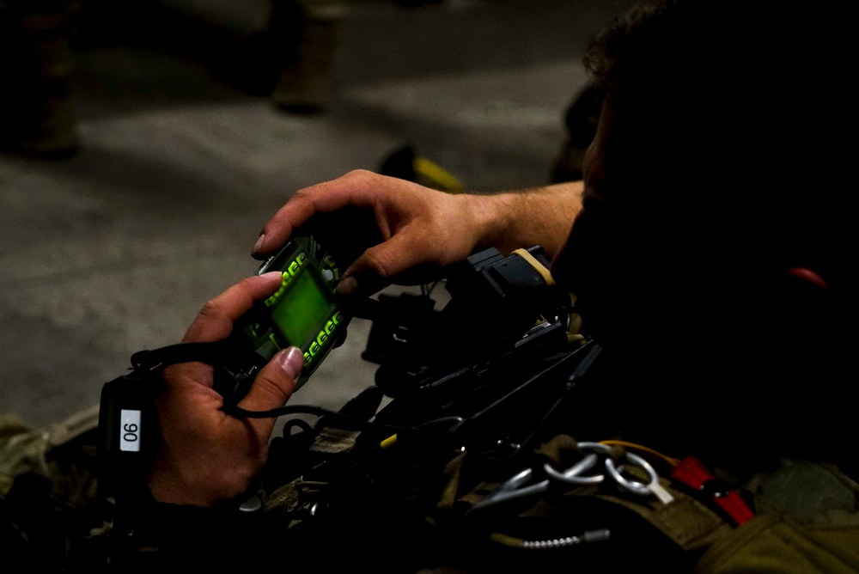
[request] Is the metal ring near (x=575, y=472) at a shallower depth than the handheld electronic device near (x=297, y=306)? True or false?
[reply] True.
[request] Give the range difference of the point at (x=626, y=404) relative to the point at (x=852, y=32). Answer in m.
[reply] 0.147m.
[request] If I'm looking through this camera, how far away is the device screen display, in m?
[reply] 0.973m.
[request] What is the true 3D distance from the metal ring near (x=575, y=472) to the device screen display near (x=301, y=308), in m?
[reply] 0.260m.
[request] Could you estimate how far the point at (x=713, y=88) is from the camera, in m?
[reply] 0.806m.
